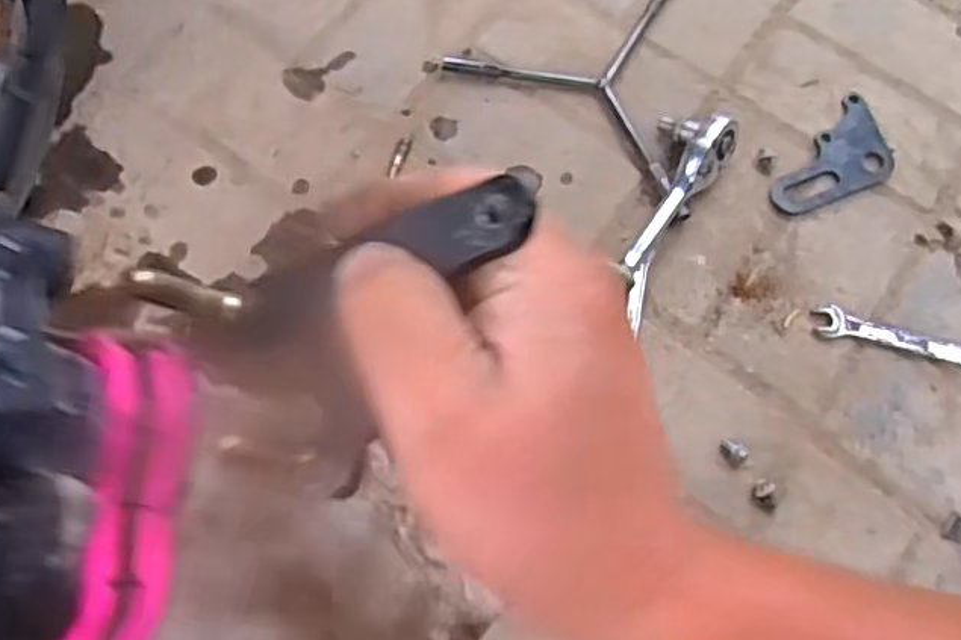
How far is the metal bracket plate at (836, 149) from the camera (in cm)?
72.9
